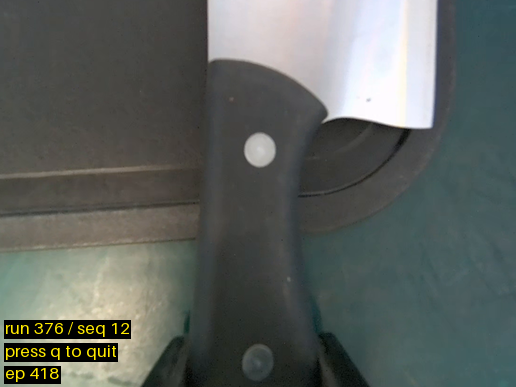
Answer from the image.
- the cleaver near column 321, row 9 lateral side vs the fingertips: right
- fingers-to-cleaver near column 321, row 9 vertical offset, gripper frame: up: 4 inches
